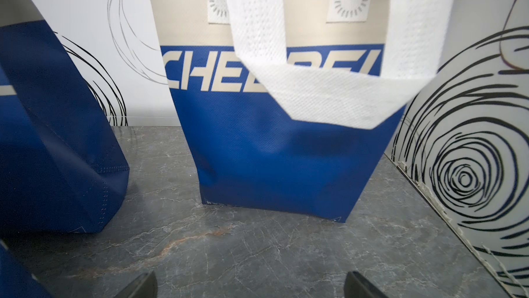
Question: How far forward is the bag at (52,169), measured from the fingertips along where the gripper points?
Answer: about 0.094m

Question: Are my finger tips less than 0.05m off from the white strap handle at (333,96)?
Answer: nope

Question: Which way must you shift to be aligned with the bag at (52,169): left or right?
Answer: left

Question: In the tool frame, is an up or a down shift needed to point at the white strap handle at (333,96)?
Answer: up

